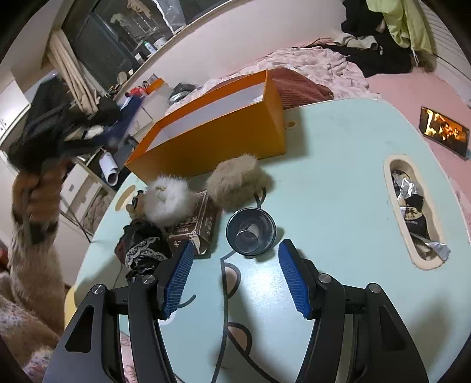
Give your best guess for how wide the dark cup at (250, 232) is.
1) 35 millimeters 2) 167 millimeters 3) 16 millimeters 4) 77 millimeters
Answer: 1
